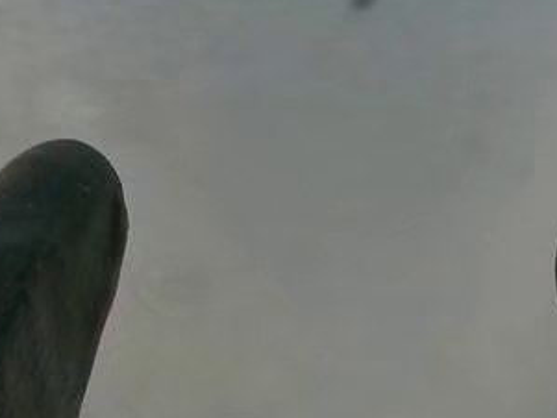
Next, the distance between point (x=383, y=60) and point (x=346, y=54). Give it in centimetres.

1.6 centimetres

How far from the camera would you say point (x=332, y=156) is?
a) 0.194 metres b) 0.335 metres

b

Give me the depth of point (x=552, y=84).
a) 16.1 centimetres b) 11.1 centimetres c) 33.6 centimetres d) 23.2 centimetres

c

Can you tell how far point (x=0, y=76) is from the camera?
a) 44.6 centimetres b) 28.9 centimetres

b

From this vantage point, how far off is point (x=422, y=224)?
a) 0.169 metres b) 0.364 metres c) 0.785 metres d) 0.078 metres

b

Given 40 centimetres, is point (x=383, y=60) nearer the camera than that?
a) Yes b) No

a

